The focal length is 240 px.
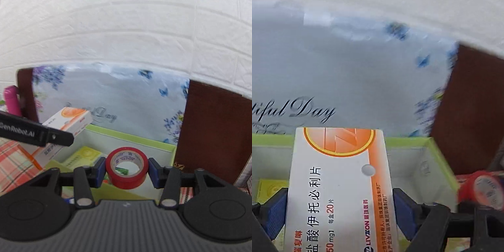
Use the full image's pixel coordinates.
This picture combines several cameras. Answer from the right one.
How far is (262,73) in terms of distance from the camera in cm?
24.4

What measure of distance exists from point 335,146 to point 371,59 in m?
0.157

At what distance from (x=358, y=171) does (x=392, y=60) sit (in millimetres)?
183

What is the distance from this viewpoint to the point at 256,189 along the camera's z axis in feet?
0.973

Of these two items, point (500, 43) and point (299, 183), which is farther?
point (500, 43)

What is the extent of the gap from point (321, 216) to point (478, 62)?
1.029ft

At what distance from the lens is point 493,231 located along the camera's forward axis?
0.085 metres

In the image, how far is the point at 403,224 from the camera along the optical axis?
12.2 centimetres

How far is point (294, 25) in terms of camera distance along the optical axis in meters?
0.228

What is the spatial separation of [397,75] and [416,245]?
253 millimetres

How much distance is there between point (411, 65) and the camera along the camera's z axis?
30.1cm

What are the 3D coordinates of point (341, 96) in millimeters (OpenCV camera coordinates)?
(-44, -36, 294)

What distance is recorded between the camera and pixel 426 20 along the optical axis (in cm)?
29.7

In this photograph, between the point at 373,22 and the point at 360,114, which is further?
the point at 360,114

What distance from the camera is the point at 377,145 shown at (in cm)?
16.1

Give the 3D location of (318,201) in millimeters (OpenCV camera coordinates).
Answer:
(-32, 41, 126)

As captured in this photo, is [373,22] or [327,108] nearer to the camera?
[373,22]
